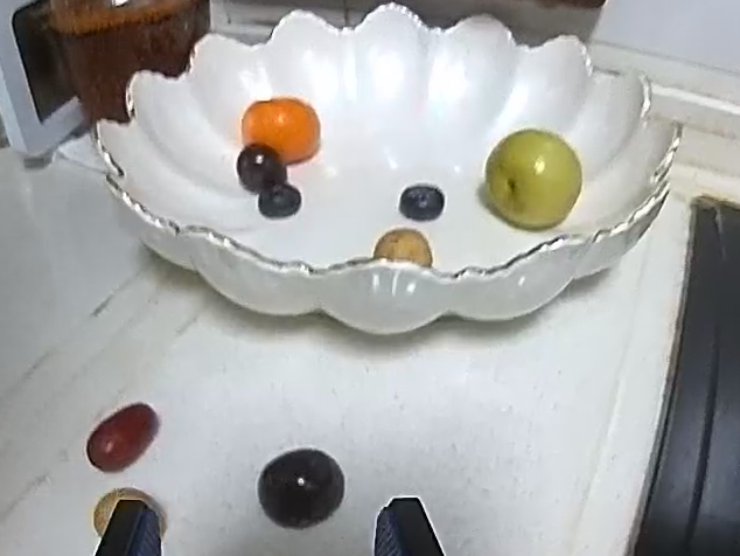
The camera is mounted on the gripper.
the dark fruit at (299, 488) width across: 3 cm
camera-to-dark fruit at (299, 488) distance: 23 cm
